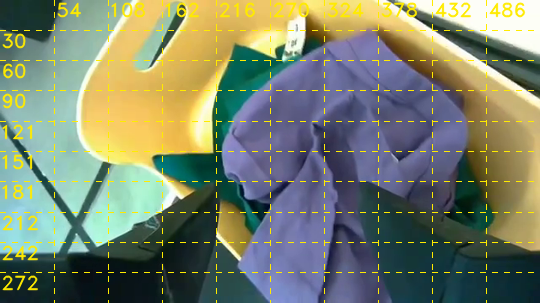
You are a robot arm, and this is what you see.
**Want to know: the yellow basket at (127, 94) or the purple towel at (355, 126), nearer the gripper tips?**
The purple towel

